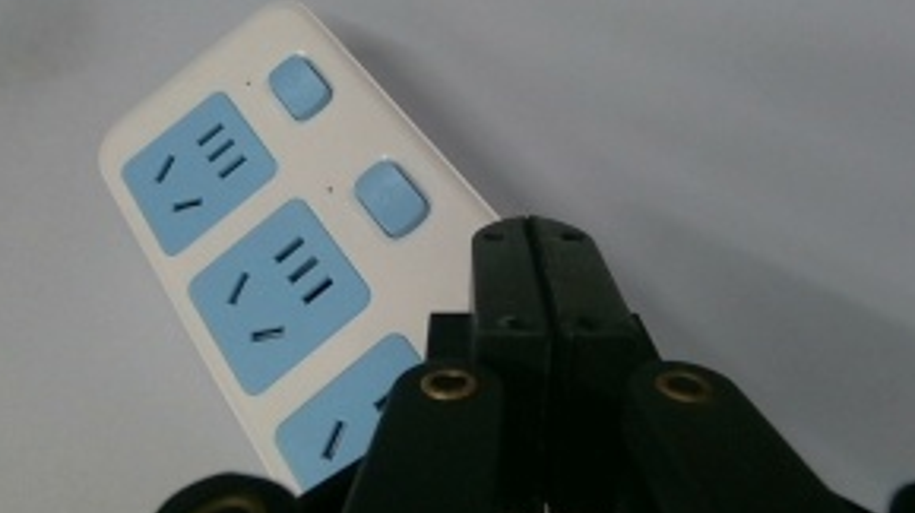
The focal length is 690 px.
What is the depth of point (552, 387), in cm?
7.7
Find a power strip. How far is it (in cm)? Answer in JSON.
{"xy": [305, 213], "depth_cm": 15.9}
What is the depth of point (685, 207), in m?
0.17
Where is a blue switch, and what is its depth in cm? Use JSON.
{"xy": [387, 194], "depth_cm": 15.4}
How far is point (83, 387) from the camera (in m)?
0.19
